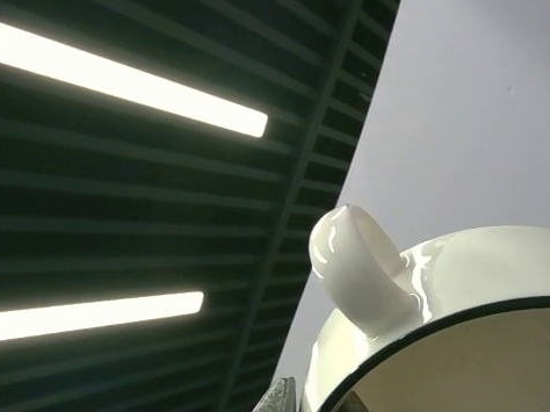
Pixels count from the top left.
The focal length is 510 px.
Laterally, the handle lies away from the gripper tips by 9 millimeters right.
